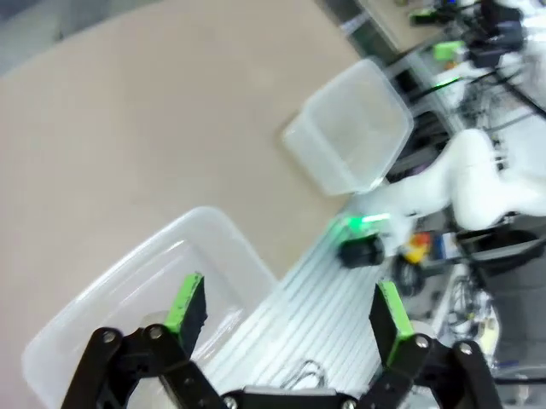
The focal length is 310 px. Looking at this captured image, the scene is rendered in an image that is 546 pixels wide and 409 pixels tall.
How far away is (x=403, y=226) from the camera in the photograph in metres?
0.812

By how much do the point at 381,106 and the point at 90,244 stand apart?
72.4 centimetres

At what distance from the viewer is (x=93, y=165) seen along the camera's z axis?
0.412 metres

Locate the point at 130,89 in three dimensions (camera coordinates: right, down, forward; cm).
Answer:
(-24.5, -20.6, 46.5)

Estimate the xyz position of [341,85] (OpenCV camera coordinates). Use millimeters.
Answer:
(153, -276, 643)

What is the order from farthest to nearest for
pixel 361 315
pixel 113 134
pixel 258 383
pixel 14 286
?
pixel 361 315
pixel 258 383
pixel 113 134
pixel 14 286

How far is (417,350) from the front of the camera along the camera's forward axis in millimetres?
87

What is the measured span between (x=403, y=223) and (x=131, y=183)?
0.690m

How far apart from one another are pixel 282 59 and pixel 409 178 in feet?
1.444

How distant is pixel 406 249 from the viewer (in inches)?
35.55

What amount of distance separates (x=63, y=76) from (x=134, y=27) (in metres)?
0.174

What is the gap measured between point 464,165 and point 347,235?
37.4 cm

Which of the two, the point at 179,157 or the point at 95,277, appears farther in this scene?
the point at 179,157

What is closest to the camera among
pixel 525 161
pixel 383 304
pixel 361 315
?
pixel 383 304

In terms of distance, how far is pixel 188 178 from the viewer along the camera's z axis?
19.28 inches

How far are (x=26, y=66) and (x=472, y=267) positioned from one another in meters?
1.391

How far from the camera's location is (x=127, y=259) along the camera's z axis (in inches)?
16.24

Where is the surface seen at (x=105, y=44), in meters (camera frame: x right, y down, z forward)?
(-0.308, -0.302, 0.452)

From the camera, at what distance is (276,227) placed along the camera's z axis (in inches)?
22.01

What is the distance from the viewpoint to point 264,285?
52.1 cm

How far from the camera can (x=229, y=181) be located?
52.8cm

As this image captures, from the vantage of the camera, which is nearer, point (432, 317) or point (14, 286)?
point (14, 286)

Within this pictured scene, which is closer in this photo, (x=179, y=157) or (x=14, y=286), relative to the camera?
(x=14, y=286)
